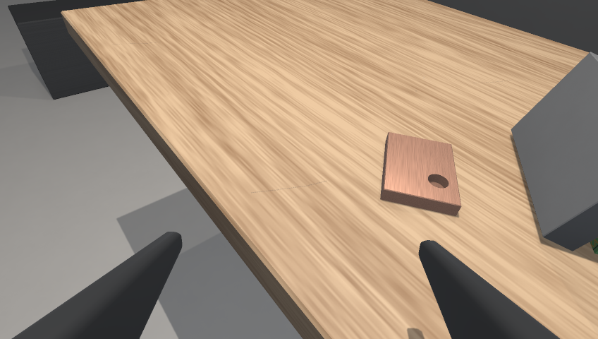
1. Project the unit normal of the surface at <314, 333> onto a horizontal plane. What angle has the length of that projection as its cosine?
0 degrees
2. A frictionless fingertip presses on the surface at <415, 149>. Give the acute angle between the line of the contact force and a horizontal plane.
90 degrees
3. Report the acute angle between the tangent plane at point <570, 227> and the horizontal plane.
90 degrees
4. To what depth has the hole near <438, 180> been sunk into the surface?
0.7 cm
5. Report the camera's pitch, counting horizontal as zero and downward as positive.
42 degrees
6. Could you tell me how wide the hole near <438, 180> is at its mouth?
1.4 cm
